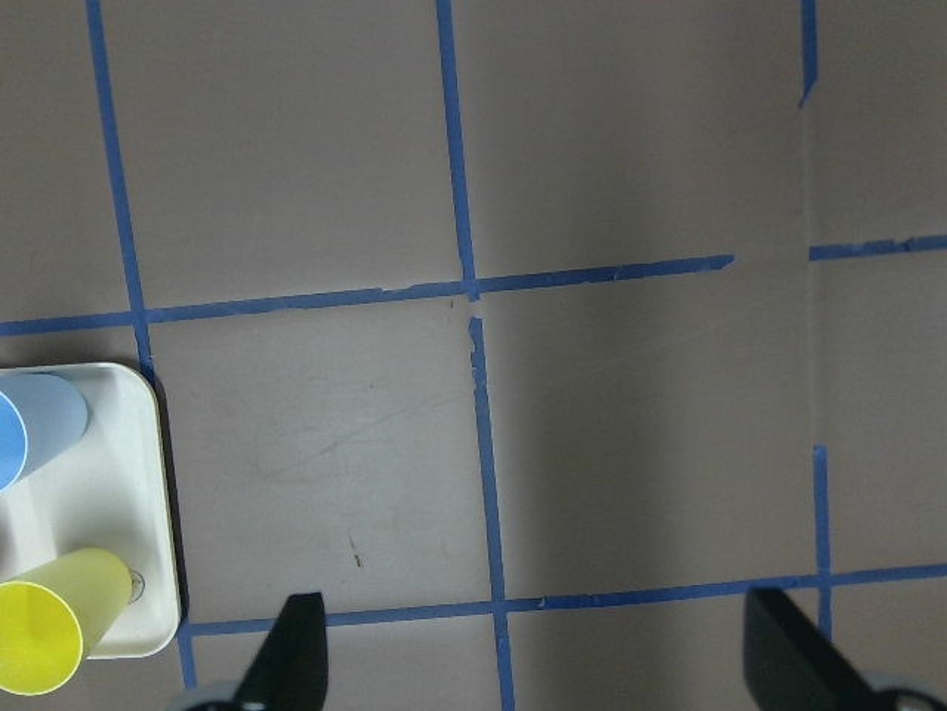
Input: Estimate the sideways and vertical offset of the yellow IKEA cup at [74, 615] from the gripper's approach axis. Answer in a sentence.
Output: In the gripper's own frame, pointing the fingers straight at the yellow IKEA cup at [74, 615] calls for a shift of 272 mm left and 138 mm down.
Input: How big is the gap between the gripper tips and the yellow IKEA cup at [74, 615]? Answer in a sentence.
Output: The yellow IKEA cup at [74, 615] sits 402 mm from the gripper's fingertips.
